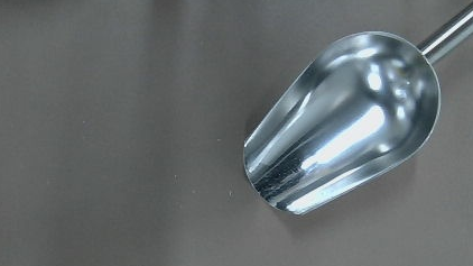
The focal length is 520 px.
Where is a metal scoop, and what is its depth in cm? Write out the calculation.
Pixel: (362, 107)
Opposite edges: (351, 35), (435, 120)
Size in the image = √((435 − 351)² + (120 − 35)²) = 120 px
Real size ≈ 8.4 cm
Depth = focal length × real size / size in the image = 520 × 8.4 / 120 = 36.4 cm
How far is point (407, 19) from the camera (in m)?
0.405
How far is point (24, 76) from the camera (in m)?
0.402
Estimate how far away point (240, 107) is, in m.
0.401
